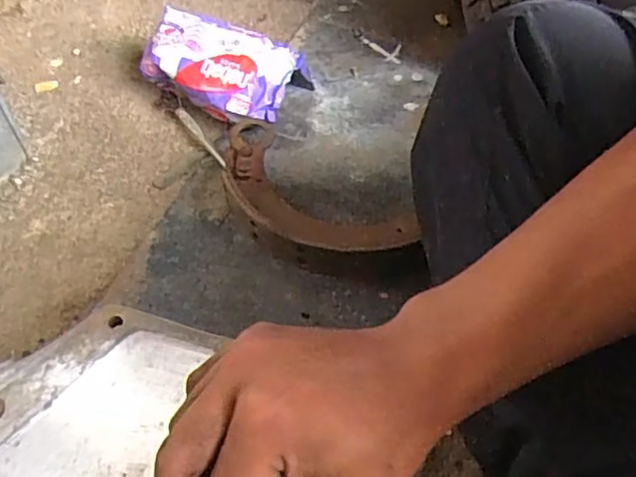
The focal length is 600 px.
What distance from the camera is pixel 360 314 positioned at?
49.4 cm

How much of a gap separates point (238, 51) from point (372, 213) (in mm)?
215

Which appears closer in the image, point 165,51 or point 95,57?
point 165,51

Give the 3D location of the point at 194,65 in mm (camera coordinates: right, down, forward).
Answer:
(-126, -176, 609)

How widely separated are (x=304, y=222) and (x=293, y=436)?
312mm

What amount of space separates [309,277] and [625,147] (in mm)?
284

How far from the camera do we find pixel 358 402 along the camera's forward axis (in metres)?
0.24

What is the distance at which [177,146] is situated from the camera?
61.2 centimetres

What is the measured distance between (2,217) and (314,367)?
420 mm

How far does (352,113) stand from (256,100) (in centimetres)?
10.6

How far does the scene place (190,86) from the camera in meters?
0.61

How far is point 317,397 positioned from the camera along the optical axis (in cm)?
23.5

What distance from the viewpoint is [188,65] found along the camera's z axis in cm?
61.0

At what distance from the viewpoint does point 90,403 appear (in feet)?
1.19

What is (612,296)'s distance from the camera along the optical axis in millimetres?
273

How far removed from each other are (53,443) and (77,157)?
1.072 feet

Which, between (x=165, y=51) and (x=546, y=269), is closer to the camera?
(x=546, y=269)

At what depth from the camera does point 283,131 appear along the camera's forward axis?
0.62 meters

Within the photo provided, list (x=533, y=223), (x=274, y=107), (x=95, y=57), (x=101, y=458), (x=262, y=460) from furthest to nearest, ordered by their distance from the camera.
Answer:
(x=95, y=57) > (x=274, y=107) > (x=101, y=458) > (x=533, y=223) > (x=262, y=460)

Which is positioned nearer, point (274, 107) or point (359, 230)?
point (359, 230)

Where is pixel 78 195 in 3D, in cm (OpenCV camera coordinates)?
(-22.6, -4.1, 56.9)

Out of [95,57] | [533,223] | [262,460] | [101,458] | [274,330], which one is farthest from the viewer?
[95,57]

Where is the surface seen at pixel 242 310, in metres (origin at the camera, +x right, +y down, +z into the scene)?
(-0.063, 0.060, 0.499)
